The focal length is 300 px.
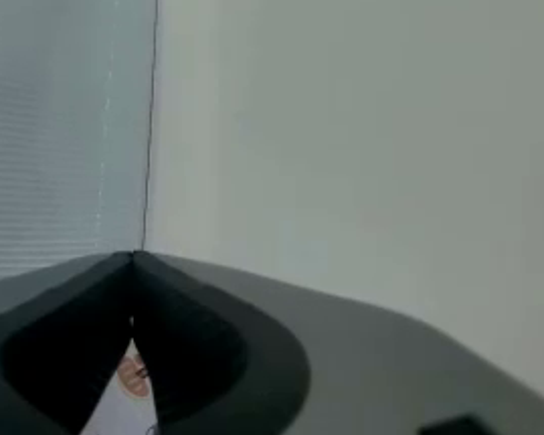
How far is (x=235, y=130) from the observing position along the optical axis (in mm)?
1046

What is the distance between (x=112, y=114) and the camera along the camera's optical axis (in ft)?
2.557

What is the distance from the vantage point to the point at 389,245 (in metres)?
0.814

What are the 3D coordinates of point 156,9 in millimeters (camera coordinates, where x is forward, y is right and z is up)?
(826, -345, 699)

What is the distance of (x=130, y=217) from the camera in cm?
90.0

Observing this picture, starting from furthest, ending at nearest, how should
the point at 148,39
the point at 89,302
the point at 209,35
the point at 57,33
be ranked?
the point at 209,35 → the point at 148,39 → the point at 57,33 → the point at 89,302

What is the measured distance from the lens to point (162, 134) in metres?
0.916

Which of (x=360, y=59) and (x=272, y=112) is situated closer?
(x=360, y=59)

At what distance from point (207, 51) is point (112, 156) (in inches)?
21.77

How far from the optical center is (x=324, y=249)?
0.916 meters

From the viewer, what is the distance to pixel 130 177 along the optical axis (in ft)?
2.862

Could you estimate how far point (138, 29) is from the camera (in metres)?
0.789

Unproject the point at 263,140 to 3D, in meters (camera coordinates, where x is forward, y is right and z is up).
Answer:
(0.989, -0.018, 0.238)

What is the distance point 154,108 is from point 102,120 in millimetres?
185

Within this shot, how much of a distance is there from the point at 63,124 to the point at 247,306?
0.828m

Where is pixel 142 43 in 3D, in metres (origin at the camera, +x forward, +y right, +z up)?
(0.812, -0.385, 0.550)

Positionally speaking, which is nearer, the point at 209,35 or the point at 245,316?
the point at 245,316

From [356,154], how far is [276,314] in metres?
0.796

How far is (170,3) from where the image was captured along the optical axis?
0.857 m

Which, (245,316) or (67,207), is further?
(67,207)

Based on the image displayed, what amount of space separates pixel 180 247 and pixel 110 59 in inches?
26.42

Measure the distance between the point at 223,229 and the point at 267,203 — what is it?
21.4 cm

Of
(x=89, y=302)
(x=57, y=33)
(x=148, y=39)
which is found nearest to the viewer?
(x=89, y=302)
